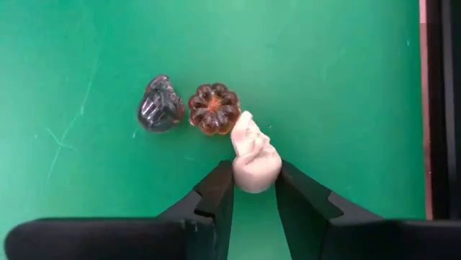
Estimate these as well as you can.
Query: A robot computes the horizontal offset from the dark trinket at pixel (161, 105) to the whitish-cream trinket at pixel (253, 155) in image pixels, with x increasing rightward. Is that offset negative or positive?
Result: Positive.
Query: If the dark trinket at pixel (161, 105) had been mistakenly moved to exactly where the whitish-cream trinket at pixel (253, 155) is, which way would it need to go back in the image, right or left?
Result: Left.
